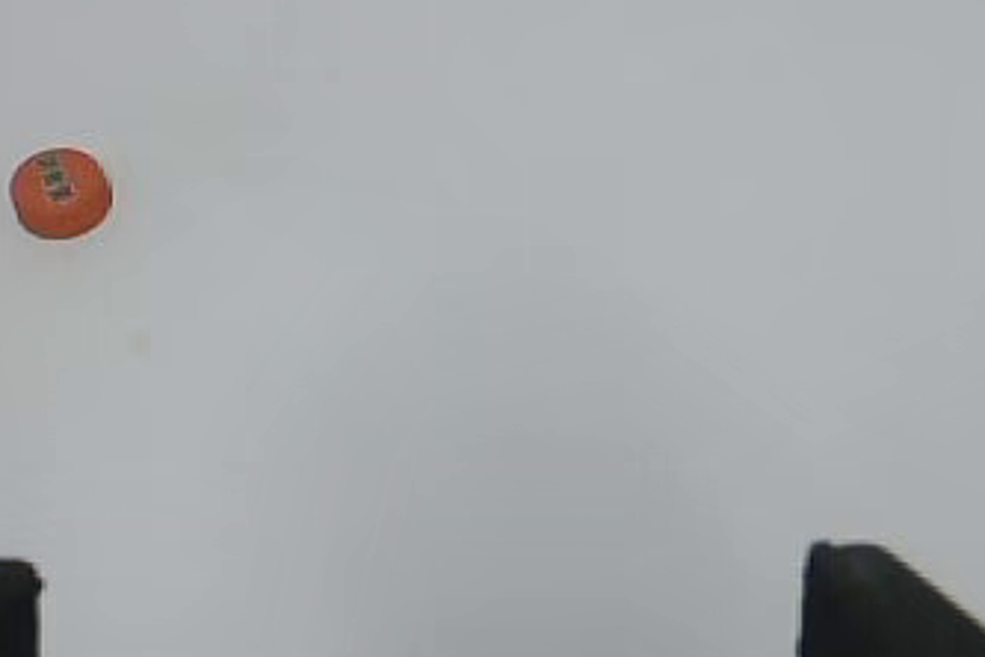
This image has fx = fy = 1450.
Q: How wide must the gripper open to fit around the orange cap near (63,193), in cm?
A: Around 3.0 centimeters
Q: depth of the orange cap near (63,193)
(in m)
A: Around 0.455 meters
